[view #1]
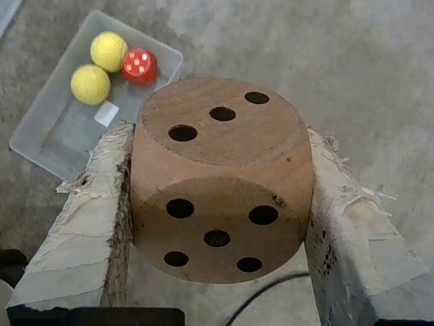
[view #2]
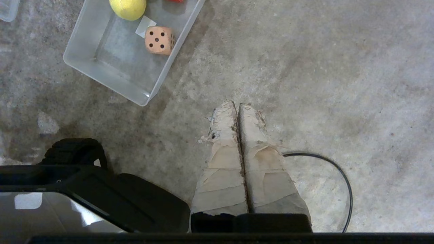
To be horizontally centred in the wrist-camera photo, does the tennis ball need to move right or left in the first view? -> Right
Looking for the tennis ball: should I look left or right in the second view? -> Left
